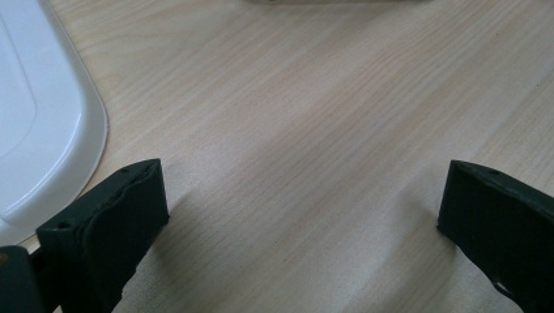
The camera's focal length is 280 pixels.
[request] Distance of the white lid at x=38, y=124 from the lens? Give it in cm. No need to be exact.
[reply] 10
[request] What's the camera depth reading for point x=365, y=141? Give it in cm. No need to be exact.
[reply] 11
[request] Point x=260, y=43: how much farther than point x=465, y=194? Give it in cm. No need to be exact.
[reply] 6
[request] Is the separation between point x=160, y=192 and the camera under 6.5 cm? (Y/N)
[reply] N.
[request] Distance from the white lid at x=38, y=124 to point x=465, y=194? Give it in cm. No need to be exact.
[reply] 14
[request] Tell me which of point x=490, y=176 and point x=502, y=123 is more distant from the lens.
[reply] point x=502, y=123
